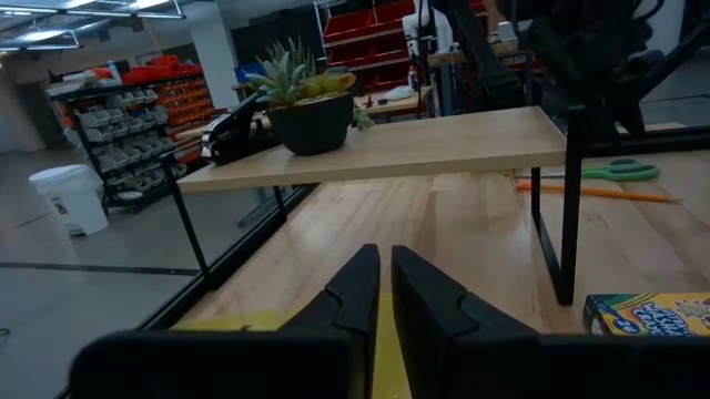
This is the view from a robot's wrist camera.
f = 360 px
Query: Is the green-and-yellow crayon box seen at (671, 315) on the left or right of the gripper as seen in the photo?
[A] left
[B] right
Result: B
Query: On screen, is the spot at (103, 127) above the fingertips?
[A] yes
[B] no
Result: A
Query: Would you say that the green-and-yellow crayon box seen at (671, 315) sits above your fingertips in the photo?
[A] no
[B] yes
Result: A
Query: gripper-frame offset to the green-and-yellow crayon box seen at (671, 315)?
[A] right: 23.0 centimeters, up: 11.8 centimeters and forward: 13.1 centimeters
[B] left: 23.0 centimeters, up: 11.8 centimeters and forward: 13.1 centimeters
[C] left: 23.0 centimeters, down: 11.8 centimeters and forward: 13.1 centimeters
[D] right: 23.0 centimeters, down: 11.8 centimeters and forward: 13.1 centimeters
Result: D
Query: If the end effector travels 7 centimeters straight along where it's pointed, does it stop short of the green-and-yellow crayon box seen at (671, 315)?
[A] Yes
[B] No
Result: A
